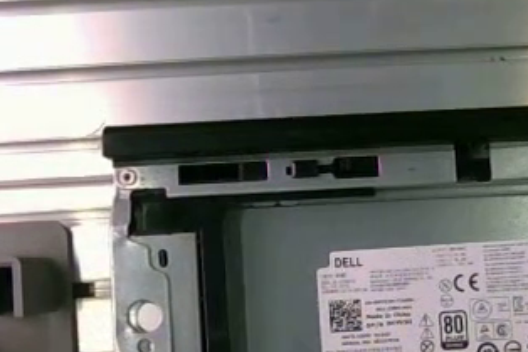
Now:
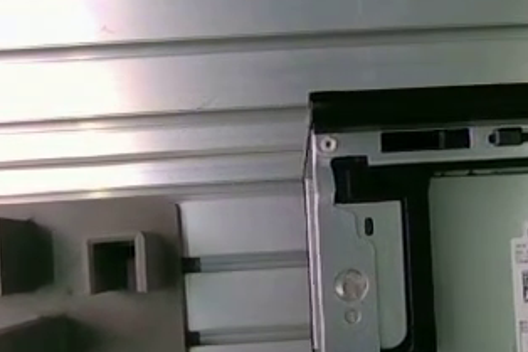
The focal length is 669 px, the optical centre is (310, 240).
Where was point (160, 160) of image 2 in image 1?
[52, 186]
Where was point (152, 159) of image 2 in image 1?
[43, 184]
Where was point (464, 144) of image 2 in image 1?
[262, 176]
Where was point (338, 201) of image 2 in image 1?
[132, 233]
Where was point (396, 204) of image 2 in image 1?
[190, 236]
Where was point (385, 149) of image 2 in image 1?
[183, 181]
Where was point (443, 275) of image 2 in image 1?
[248, 305]
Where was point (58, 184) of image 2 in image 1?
out of view
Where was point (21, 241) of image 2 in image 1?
out of view
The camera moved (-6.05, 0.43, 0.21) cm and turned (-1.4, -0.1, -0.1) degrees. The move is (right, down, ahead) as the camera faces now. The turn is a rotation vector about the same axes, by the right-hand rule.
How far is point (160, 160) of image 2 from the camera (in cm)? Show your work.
Same point in image 1: (52, 186)
Lens distortion: small
With the camera's turn undone = (52, 186) rotated by (1.4, 0.1, 0.1) degrees = (53, 169)
Parallax in x = 53 - 160 = -107 px
Pixels from centre = 53 - 310 = -257 px
Depth = (focal length * move right - pixels from centre * move ahead) / parallax = (669 * (-6.05) - (-257) * 0.21) / (-107) = (-4047.45 - (-53.97)) / (-107) = -3993.48 / (-107) = 37.3 cm
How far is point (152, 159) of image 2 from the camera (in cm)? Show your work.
Same point in image 1: (43, 184)
Lens distortion: small
With the camera's turn undone = (43, 184) rotated by (1.4, 0.1, 0.1) degrees = (44, 167)
Parallax in x = 44 - 152 = -108 px
Pixels from centre = 44 - 310 = -266 px
Depth = (focal length * move right - pixels from centre * move ahead) / parallax = (669 * (-6.05) - (-266) * 0.21) / (-108) = (-4047.45 - (-55.86)) / (-108) = -3991.59 / (-108) = 37.0 cm
